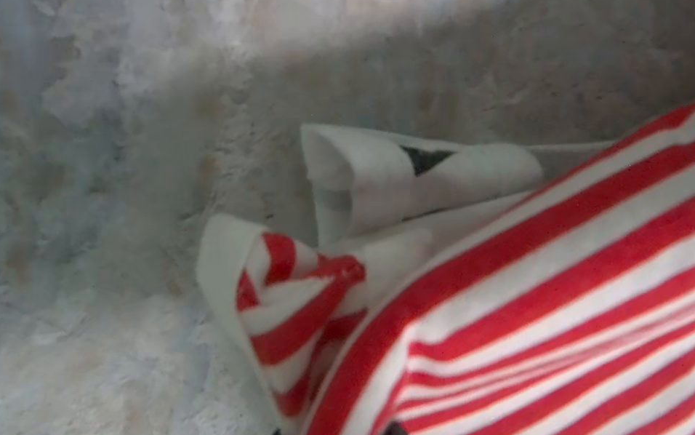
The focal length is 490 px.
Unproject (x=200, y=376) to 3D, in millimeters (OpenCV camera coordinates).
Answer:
(-36, 35, 122)

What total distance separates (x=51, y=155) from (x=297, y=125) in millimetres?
45

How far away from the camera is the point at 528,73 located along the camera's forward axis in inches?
4.22

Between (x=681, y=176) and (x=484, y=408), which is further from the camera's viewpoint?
(x=484, y=408)

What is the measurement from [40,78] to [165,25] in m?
0.023

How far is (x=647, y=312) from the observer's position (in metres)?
0.098

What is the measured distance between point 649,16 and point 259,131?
9.2 centimetres

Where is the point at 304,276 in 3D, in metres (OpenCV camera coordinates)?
(-0.008, 0.010, 0.094)

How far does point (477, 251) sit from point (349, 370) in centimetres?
3.3

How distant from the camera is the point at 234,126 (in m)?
0.094

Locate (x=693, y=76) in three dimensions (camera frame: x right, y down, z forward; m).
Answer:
(0.085, -0.033, 0.120)

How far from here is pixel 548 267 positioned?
9.3cm

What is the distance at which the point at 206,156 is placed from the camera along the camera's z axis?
0.313 ft

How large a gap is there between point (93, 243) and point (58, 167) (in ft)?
0.053

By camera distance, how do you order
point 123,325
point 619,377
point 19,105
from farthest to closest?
point 619,377 > point 123,325 > point 19,105

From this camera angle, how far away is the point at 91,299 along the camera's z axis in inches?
4.08

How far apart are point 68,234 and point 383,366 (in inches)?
2.54

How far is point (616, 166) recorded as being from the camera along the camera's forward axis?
0.103 m

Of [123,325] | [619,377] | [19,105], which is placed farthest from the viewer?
[619,377]

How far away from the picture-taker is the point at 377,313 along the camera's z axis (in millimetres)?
88

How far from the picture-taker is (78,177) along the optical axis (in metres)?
0.090

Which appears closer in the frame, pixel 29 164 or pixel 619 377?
pixel 29 164

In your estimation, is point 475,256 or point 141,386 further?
point 141,386
